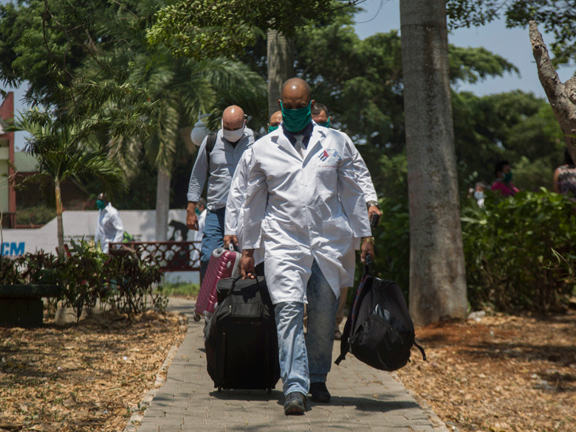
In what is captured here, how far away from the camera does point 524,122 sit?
71.4 m

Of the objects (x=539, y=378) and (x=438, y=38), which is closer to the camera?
(x=539, y=378)

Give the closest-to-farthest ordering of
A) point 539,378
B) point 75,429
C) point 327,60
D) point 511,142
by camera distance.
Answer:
point 75,429, point 539,378, point 327,60, point 511,142

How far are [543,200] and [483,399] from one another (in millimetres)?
6240

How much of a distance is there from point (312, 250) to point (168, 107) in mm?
37439

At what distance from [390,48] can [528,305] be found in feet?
155

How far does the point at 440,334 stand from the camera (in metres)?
13.5

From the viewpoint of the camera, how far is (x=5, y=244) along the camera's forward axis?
139 feet

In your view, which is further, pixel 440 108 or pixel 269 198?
pixel 440 108

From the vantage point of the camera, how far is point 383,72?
2443 inches

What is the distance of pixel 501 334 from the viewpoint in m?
13.4

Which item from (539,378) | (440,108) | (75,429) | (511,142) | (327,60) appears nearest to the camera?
(75,429)

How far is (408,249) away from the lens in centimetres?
1657

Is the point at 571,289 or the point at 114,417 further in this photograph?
the point at 571,289

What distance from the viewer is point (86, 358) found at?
10.6m

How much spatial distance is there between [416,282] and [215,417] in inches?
302

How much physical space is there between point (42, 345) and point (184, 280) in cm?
3020

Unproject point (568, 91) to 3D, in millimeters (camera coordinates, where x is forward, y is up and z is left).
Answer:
(5691, 536, -1214)

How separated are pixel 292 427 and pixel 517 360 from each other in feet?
17.4

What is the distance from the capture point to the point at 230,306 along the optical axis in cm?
757

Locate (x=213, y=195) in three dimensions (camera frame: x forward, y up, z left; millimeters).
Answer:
(11161, 174, 626)

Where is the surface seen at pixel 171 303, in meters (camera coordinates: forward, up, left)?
(24.10, -1.60, 2.12)

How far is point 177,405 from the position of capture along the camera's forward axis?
7.51 m
